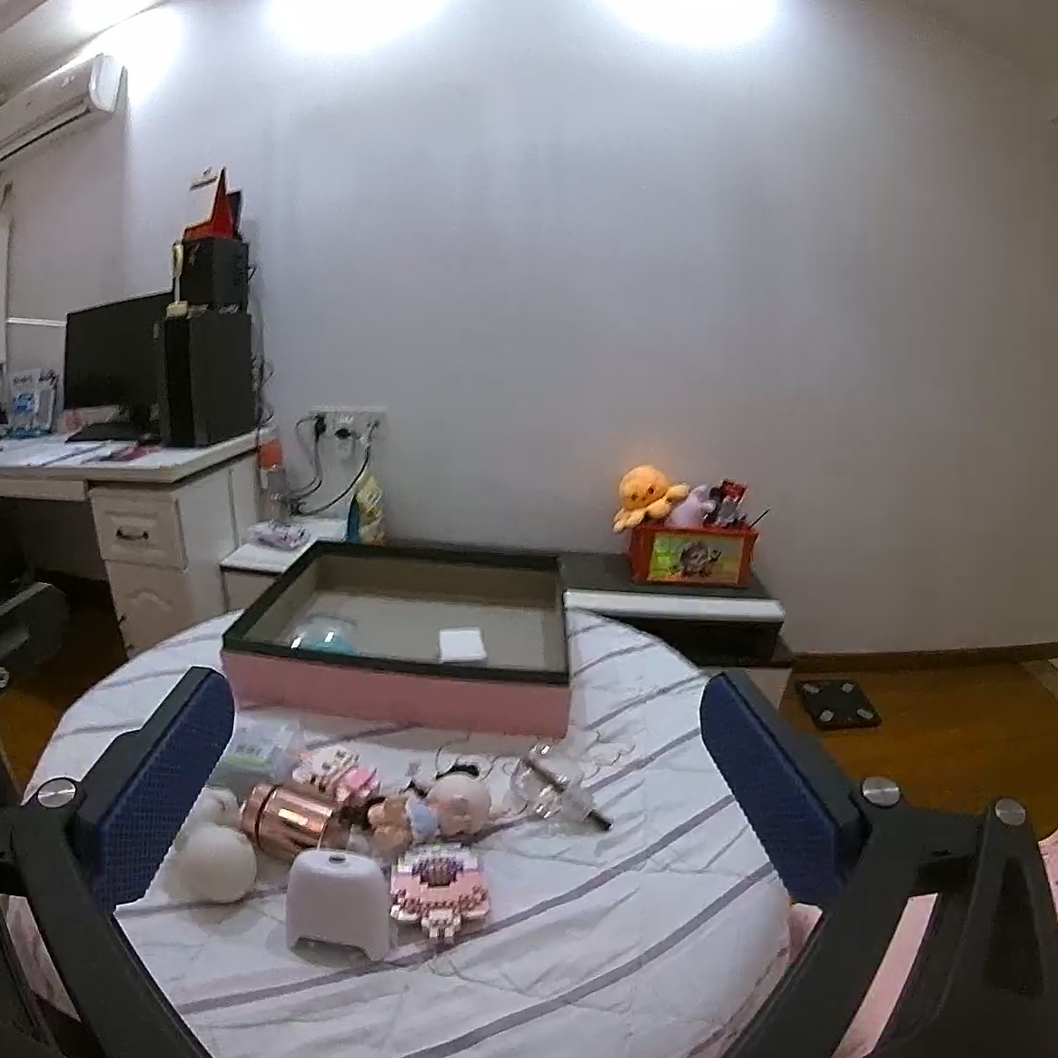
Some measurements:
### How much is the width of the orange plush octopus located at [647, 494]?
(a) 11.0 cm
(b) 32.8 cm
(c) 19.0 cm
c

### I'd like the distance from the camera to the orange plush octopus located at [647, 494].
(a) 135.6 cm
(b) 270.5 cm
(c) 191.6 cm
a

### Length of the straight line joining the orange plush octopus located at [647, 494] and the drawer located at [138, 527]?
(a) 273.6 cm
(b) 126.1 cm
b

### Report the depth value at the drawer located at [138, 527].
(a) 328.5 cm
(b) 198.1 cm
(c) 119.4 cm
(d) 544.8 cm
c

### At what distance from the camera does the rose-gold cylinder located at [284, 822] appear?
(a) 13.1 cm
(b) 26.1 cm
b

